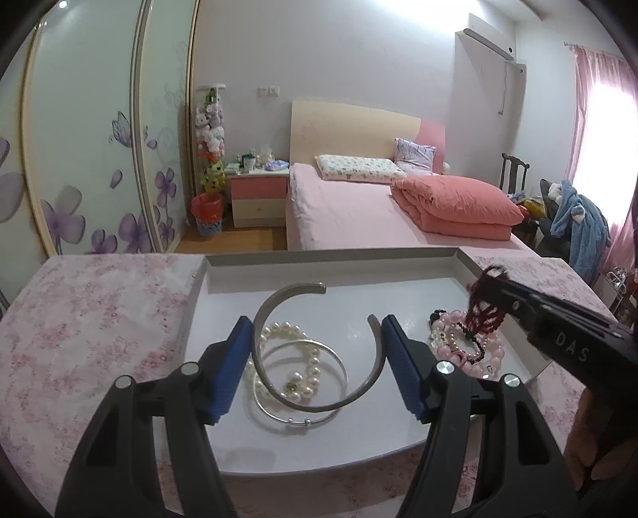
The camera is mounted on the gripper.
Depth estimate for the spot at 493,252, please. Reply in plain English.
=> The camera is separated from the spot at 493,252 by 1.050 metres.
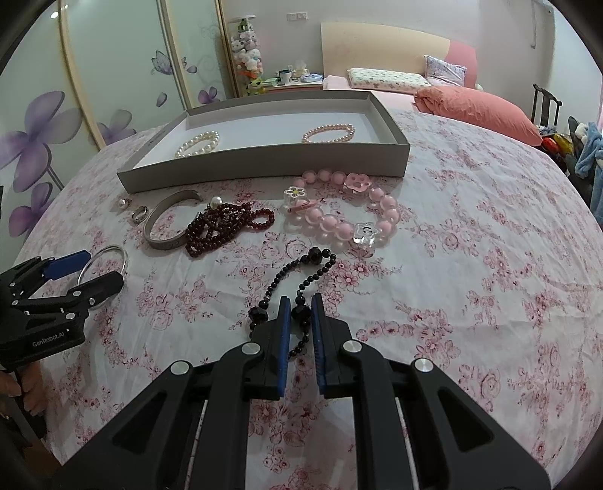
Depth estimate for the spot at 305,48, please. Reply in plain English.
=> The camera is separated from the spot at 305,48 by 1.533 metres.
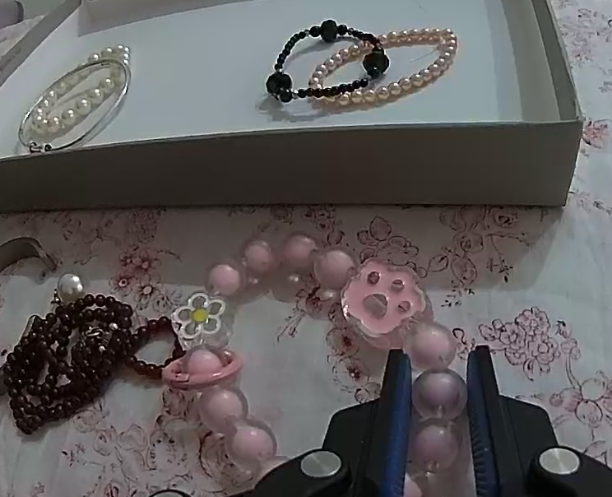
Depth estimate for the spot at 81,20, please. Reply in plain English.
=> The camera is separated from the spot at 81,20 by 0.345 metres.
